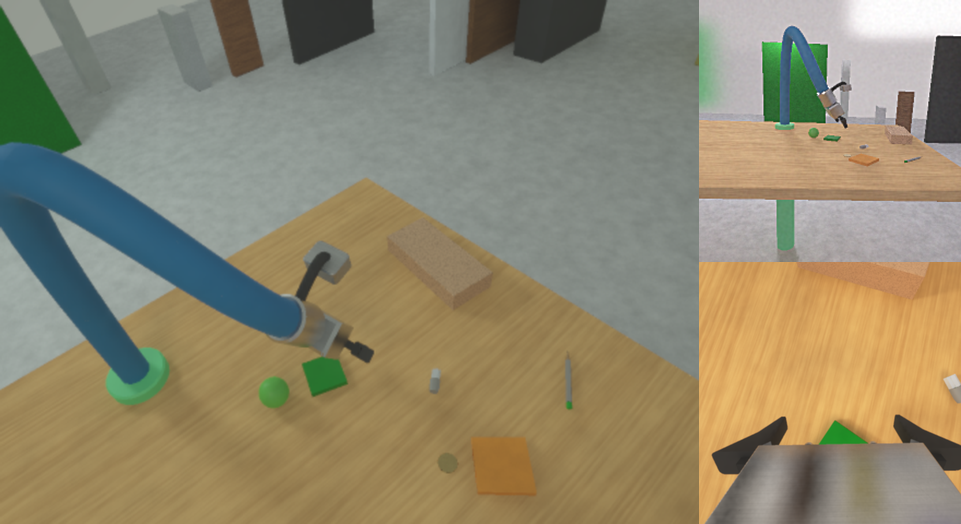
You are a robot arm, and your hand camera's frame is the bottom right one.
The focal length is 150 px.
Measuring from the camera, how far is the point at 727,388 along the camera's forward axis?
0.215 meters

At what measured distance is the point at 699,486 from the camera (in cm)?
19.9

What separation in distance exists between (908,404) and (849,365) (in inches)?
3.52

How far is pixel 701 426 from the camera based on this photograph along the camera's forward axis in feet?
0.692

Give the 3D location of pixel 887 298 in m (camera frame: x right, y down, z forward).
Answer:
(0.082, -0.135, 0.205)

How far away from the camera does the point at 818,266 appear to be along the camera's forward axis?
212 millimetres

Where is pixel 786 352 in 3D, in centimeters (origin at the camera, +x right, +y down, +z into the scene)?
(-6.0, -5.6, 21.2)

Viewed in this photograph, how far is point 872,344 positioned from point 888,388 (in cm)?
6.3

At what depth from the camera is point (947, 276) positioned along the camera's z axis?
0.652ft

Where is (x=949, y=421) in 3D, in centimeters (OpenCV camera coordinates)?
(14.7, 3.5, 17.2)

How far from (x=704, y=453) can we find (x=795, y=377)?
0.154 m

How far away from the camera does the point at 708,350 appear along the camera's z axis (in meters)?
0.227

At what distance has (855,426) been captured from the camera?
0.185 metres

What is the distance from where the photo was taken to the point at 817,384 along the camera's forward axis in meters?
0.199

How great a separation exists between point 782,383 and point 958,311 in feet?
0.855

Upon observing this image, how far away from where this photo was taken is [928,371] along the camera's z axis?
18.3 centimetres
